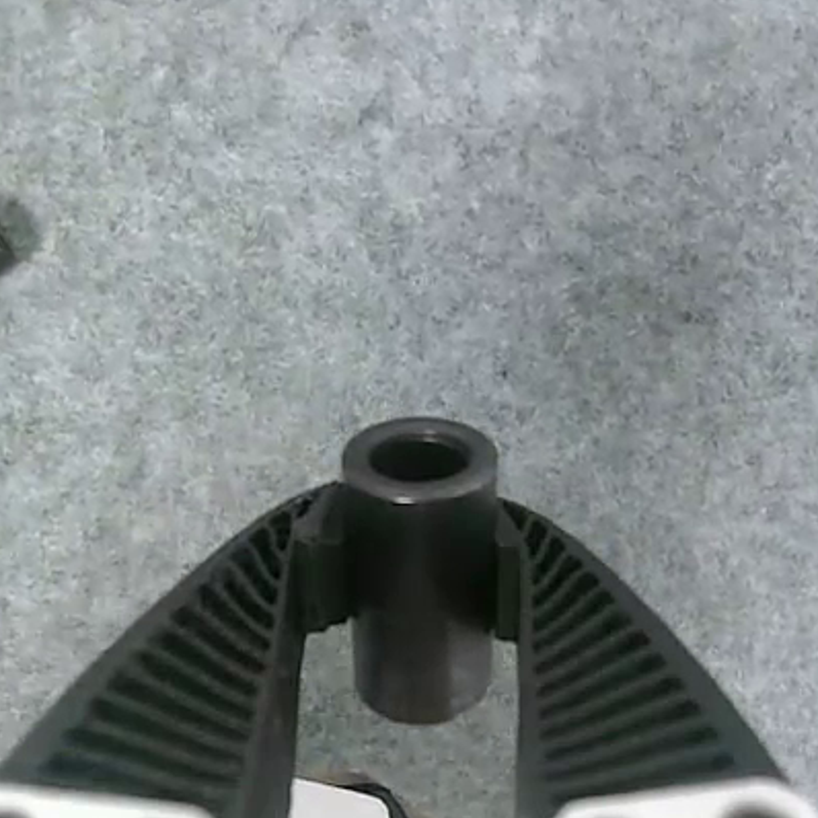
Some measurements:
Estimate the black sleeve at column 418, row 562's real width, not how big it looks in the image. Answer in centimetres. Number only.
2.0
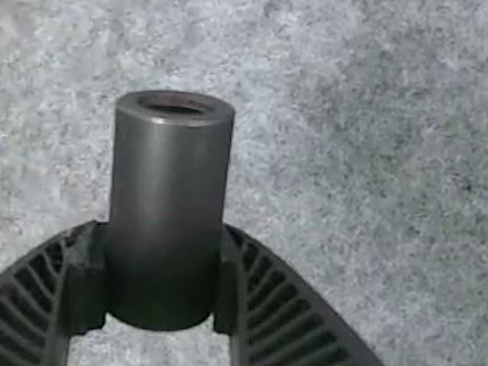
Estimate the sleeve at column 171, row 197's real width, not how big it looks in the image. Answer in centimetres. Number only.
2.0
